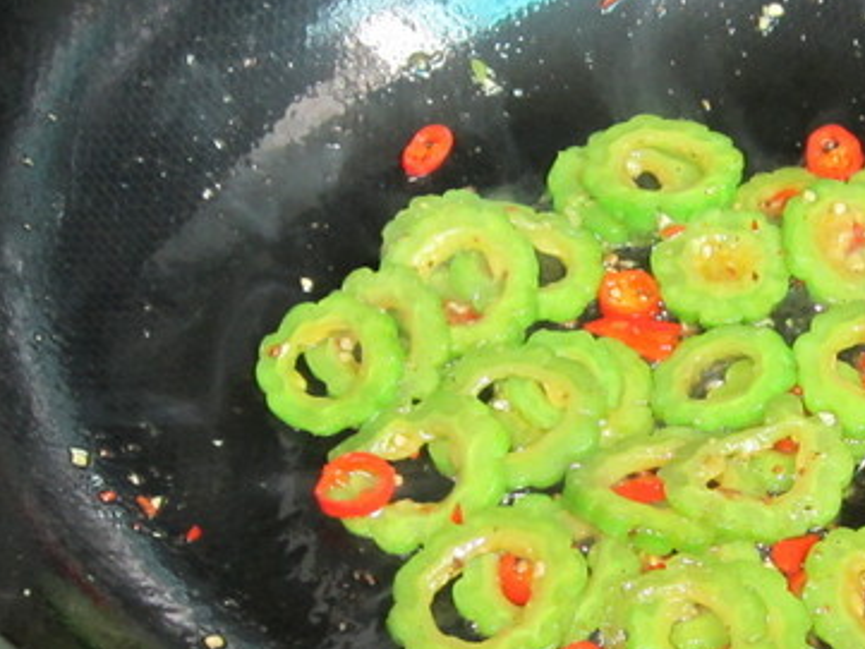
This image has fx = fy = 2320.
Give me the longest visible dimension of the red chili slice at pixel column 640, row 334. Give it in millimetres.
Looks like 24 mm.
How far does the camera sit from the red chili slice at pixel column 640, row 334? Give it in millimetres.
Close to 582 mm.
